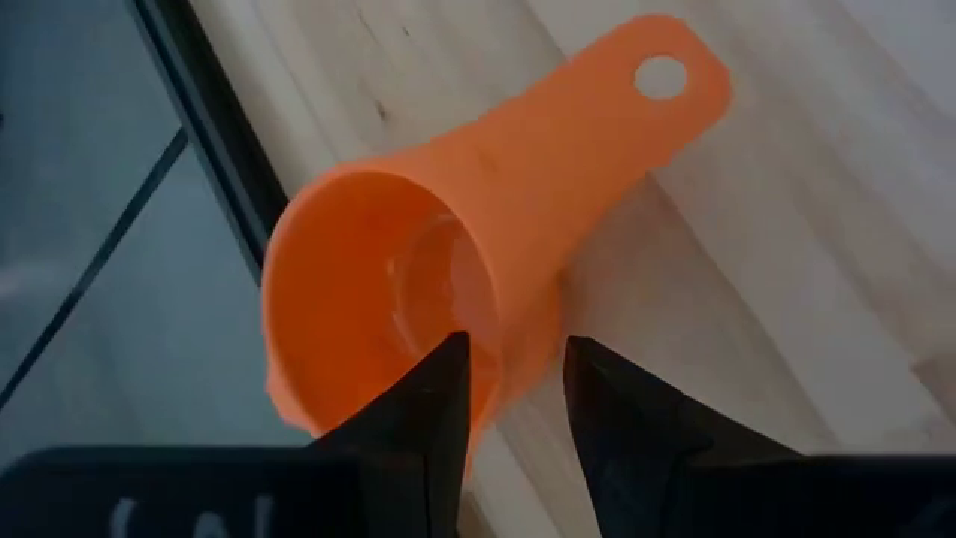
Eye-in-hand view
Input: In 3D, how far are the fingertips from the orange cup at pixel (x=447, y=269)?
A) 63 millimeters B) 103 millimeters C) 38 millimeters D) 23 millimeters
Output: A
